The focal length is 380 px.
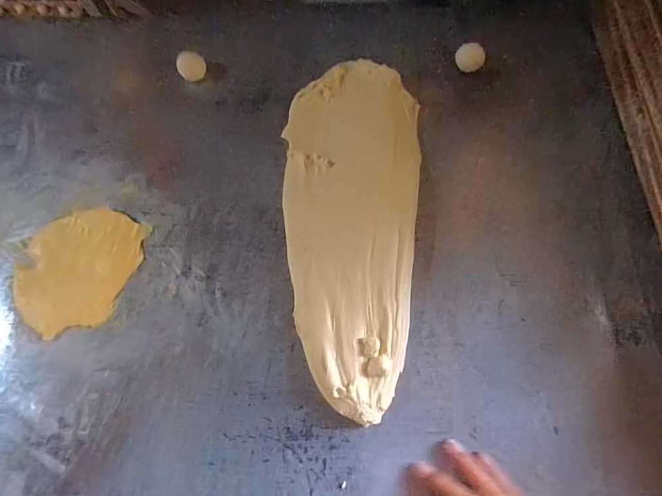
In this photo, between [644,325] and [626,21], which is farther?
[626,21]

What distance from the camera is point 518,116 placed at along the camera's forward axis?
429mm

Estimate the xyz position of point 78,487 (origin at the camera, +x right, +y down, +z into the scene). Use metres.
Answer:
(-0.210, 0.200, 0.317)

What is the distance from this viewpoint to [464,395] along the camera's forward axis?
32.8 cm

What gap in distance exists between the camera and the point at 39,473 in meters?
0.319

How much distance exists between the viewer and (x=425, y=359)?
0.338m

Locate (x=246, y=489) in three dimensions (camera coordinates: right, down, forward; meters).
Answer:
(-0.070, 0.201, 0.312)

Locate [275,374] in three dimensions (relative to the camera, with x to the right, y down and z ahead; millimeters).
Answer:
(-50, 115, 343)

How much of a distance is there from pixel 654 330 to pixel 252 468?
384 mm

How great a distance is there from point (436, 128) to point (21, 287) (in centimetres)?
45.4

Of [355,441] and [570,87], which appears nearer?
[355,441]

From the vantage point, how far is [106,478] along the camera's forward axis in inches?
12.59

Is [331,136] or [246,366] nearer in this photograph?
[246,366]

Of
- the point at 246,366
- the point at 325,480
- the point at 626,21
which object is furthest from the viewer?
the point at 626,21

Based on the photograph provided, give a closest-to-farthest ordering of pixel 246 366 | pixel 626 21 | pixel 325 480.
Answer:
pixel 325 480, pixel 246 366, pixel 626 21

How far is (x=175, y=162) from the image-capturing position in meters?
0.424

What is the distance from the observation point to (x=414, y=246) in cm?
37.3

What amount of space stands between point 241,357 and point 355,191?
193 mm

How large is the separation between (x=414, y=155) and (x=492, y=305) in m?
0.173

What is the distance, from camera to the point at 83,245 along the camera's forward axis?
381 millimetres

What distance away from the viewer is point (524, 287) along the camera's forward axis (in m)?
0.355

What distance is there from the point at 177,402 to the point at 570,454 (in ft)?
1.137

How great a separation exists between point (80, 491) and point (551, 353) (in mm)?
425
